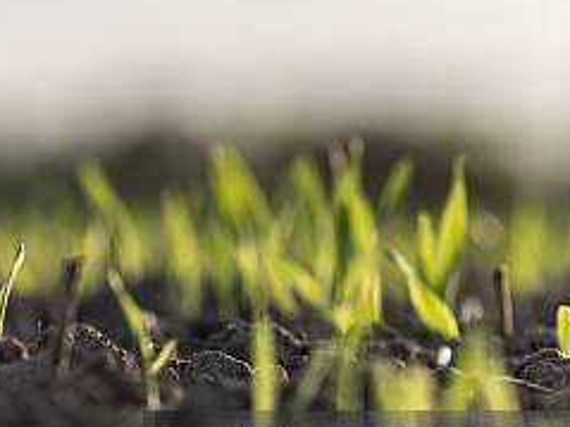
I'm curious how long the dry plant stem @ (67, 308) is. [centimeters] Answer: 4.0 cm
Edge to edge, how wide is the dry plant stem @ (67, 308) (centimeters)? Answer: 0.7 cm
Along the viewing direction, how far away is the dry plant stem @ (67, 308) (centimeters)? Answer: 79.2 cm
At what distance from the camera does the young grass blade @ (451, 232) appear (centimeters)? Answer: 98.4 cm
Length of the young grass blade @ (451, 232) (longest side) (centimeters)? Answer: 6.2 cm
